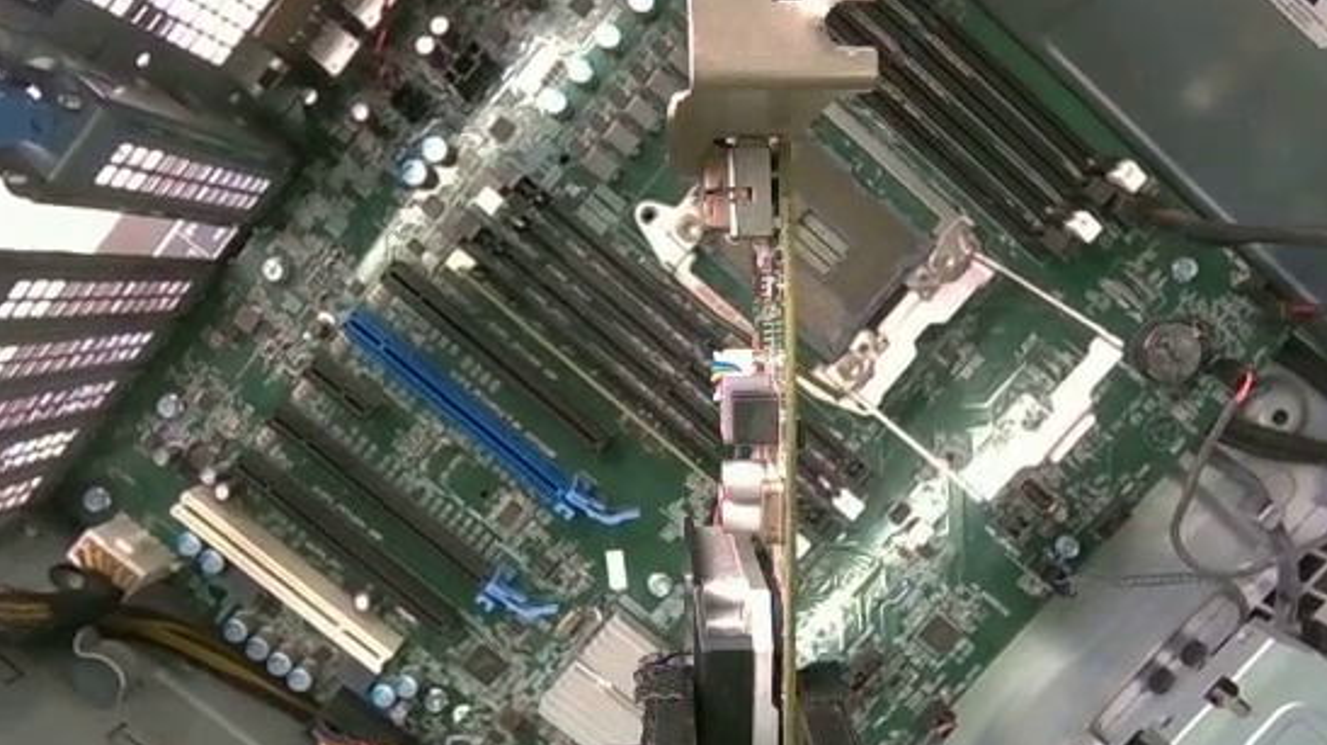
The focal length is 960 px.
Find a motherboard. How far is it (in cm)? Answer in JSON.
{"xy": [420, 447], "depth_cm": 32.0}
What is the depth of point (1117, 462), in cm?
32.5
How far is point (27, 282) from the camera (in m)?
0.22
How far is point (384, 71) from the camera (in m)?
0.28
